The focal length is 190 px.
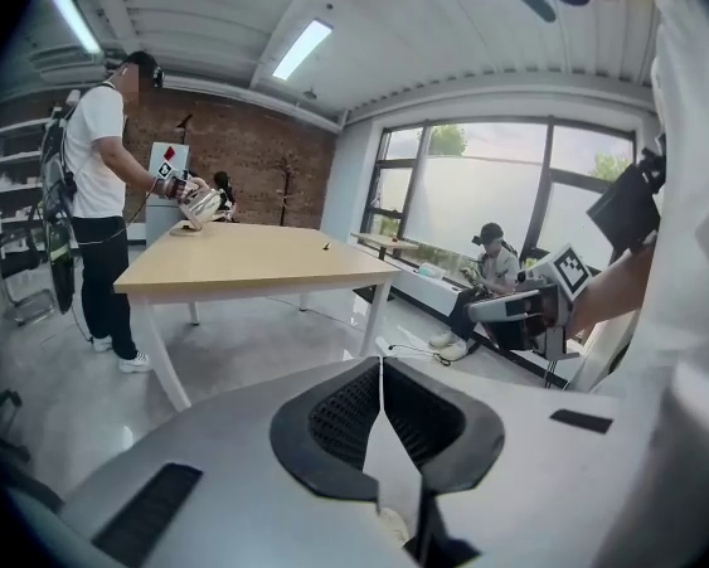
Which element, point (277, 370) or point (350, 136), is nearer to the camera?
point (277, 370)

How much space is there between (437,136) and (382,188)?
4.023 ft

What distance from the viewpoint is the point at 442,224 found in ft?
7.15

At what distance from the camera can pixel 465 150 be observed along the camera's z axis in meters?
1.78

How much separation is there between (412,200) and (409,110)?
134.7cm

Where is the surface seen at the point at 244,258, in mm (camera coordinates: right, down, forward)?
(-373, -80, 607)

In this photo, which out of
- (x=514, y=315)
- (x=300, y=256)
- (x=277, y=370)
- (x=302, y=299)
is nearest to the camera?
(x=514, y=315)

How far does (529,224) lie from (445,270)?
43.99 inches

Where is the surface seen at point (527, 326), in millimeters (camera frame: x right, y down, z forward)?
(231, 64, 197)

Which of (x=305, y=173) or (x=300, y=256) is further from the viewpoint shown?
(x=305, y=173)

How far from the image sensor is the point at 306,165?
10.643 feet

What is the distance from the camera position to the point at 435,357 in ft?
4.69

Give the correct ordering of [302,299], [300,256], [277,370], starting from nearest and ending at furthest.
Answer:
[300,256] → [277,370] → [302,299]

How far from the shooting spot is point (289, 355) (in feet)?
3.95

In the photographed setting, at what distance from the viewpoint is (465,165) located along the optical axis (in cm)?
181.8

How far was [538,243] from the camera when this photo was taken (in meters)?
1.34

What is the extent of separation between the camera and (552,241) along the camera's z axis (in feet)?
4.02

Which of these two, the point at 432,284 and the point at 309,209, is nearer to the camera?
the point at 432,284

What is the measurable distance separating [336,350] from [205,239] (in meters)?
1.04

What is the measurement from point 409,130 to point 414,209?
1.42 m

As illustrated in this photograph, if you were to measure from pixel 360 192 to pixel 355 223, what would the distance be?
0.56 meters

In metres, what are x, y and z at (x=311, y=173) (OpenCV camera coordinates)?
(-0.880, -2.149, 3.363)

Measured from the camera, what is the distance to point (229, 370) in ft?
3.19
